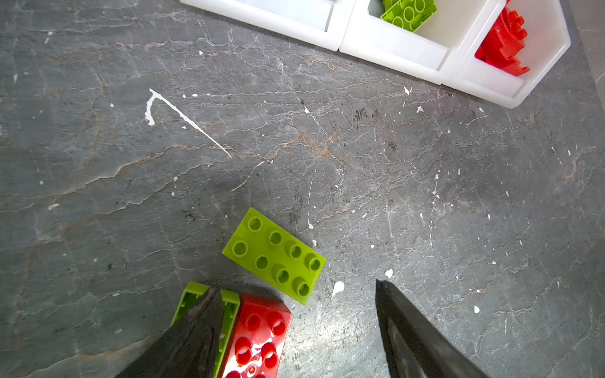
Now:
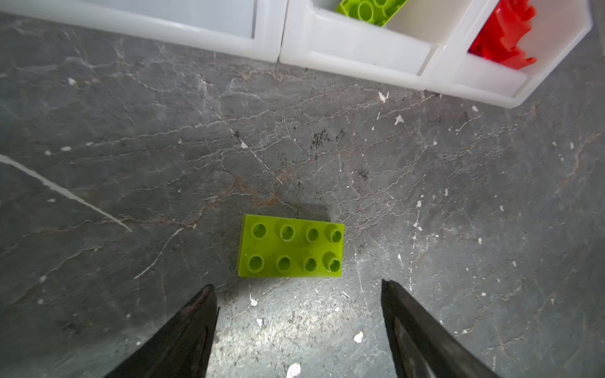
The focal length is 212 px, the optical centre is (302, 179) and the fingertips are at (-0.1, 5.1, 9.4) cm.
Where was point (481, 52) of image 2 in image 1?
[485, 59]
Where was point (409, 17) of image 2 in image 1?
[429, 30]
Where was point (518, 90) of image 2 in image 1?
[516, 92]
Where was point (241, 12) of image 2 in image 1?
[321, 12]
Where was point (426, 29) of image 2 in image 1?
[443, 37]
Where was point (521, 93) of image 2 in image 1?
[519, 94]
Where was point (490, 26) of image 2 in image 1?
[491, 39]
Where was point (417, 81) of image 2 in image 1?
[436, 75]
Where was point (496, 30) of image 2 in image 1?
[496, 42]
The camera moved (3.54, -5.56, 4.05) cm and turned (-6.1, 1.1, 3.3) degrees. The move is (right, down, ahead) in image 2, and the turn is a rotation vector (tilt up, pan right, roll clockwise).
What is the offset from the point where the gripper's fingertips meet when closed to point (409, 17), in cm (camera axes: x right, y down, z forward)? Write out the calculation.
Same point in image 1: (429, 30)
Lens distortion: small, but non-square pixels can throw off triangulation
Depth ~ 17.1 cm
Right of the camera ~ 8.6 cm
Down from the camera ~ -12.2 cm
From the fingertips = (right, down, depth) - fingertips = (8.6, -12.2, 17.1) - (-0.1, 5.1, 9.4) = (8.7, -17.3, 7.7) cm
If I closed now, would that point be between the fingertips? no
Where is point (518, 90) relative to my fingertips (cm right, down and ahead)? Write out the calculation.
Same point in image 1: (516, 92)
Lens distortion: small
With the camera's turn undone = (516, 92) rotated by (6.1, -1.1, -3.3) degrees = (513, 54)
Parallax in y = 54 - 90 = -36 px
Pixels from centre = 54 - 179 = -125 px
Depth = (focal length * move down - pixels from centre * move ahead) / parallax = (212 * (-5.56) - (-125) * 4.05) / (-36) = (-1178.72 - (-506.25)) / (-36) = -672.47 / (-36) = 18.7 cm
Right of the camera ~ 19.1 cm
Down from the camera ~ -7.3 cm
From the fingertips = (right, down, depth) - fingertips = (19.1, -7.3, 18.7) - (-0.1, 5.1, 9.4) = (19.2, -12.4, 9.3) cm
If I closed now, would that point be between the fingertips? no
